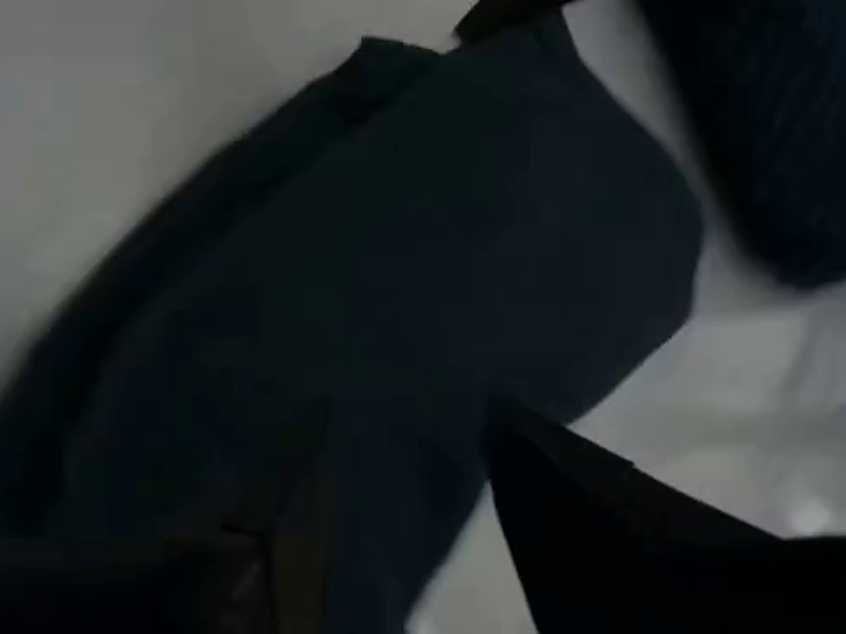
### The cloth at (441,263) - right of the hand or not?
Yes

